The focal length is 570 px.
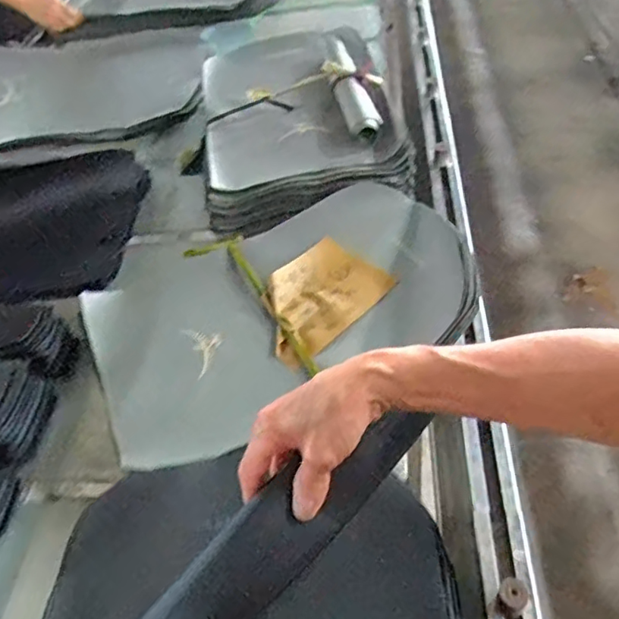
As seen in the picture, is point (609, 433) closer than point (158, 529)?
Yes

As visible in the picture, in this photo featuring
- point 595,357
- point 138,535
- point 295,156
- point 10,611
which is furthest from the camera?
point 295,156

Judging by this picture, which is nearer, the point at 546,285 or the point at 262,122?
the point at 262,122

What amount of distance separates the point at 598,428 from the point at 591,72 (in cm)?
259.9

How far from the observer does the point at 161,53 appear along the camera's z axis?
1.454 meters

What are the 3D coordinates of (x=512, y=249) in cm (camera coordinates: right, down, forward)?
(59.4, -17.7, 166.1)

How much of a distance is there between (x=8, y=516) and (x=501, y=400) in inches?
21.87

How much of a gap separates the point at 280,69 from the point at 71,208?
52.0 cm

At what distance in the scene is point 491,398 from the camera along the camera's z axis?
1.262ft

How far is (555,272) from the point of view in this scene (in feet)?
5.282

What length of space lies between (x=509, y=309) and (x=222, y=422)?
1.313 m

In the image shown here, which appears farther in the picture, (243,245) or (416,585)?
(243,245)

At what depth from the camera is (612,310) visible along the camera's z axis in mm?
1574

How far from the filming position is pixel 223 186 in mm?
852

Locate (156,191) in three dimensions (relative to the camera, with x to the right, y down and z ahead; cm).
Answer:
(-26.9, -20.7, 99.6)

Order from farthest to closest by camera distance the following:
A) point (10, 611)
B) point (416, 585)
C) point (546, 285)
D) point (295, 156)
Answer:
point (546, 285)
point (295, 156)
point (10, 611)
point (416, 585)

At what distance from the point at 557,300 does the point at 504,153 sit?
0.690 m

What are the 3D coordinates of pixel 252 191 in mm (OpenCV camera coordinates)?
(-87, -179, 859)

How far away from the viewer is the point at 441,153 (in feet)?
3.070

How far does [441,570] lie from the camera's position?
453mm

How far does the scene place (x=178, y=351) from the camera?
722 millimetres

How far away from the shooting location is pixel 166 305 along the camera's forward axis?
758 mm

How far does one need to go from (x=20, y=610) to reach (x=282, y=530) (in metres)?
0.313
